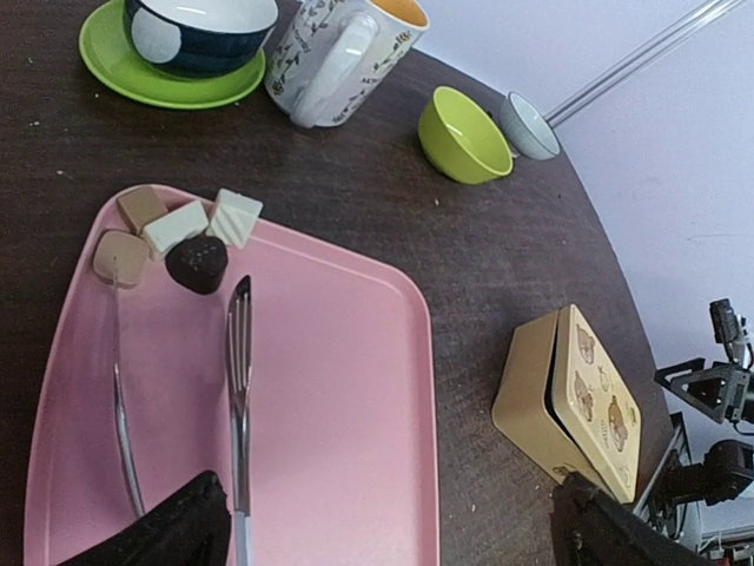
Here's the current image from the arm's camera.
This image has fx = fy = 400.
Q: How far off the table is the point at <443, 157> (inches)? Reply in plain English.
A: It's 1.0 in up.
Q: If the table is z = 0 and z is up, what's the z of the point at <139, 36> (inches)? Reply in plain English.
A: It's 1.8 in up.
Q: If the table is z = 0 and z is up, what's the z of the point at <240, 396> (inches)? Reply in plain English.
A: Its height is 1.1 in.
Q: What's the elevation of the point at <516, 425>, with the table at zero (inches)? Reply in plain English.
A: Its height is 0.7 in.
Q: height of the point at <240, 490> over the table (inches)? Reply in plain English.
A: It's 1.0 in up.
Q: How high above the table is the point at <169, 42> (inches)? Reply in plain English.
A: It's 2.1 in up.
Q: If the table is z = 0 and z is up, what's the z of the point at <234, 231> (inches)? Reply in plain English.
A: It's 0.8 in up.
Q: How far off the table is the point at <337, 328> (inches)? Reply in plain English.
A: Its height is 0.0 in.
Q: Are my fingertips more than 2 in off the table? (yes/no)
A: Yes.
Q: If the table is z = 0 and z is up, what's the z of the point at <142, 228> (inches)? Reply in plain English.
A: It's 0.8 in up.
